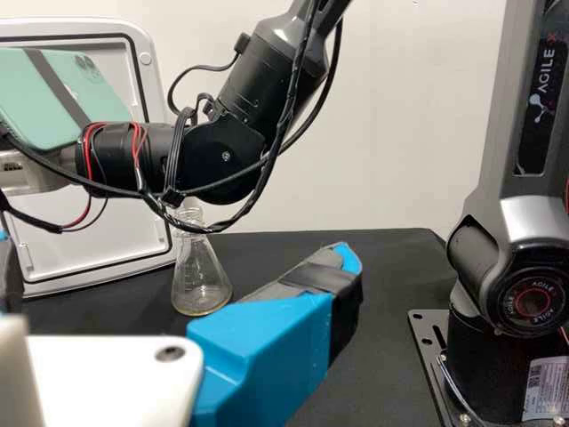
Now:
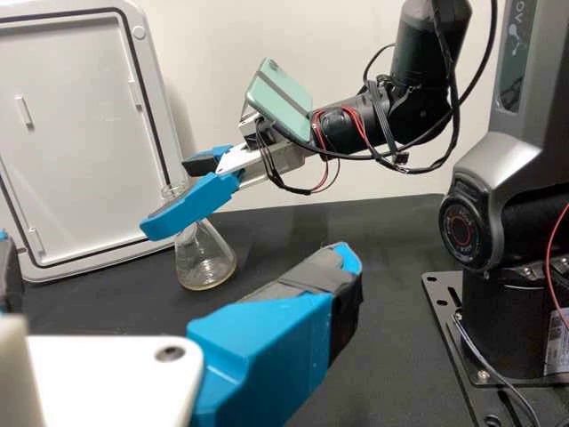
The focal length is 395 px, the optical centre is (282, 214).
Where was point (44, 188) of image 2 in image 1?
[38, 203]
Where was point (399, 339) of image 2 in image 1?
[385, 377]
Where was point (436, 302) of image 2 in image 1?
[422, 340]
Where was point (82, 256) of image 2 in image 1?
[70, 273]
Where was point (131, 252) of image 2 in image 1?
[120, 271]
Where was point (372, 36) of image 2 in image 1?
[368, 76]
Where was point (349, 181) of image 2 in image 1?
[340, 211]
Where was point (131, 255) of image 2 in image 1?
[119, 275]
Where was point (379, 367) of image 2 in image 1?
[364, 405]
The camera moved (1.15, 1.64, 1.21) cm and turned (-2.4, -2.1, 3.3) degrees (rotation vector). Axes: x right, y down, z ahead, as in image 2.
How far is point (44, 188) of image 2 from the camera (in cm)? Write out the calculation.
Match in image 1: (38, 203)
Lens distortion: small
Without the rotation = (38, 203) rotated by (2.4, 2.1, -3.3) degrees = (57, 200)
Parallax in x = 57 - 44 = 13 px
Pixels from centre = 57 - 282 = -225 px
Depth = (focal length * move right - pixels from centre * move ahead) / parallax = (395 * 1.15 - (-225) * 1.21) / 13 = (454.25 - (-272.25)) / 13 = 726.5 / 13 = 55.9 cm
